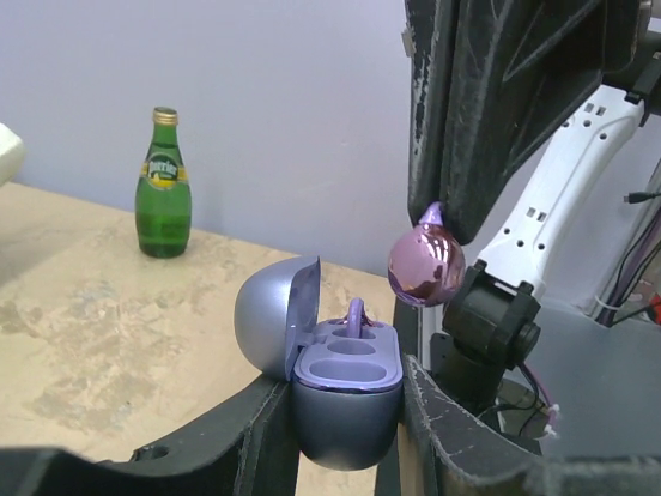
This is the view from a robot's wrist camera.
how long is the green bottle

I'd put the green bottle at 18.9 centimeters.

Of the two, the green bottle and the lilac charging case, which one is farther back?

That would be the green bottle.

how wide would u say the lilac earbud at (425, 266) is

1.8 centimeters, roughly.

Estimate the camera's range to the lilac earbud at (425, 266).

About 10.4 centimeters.

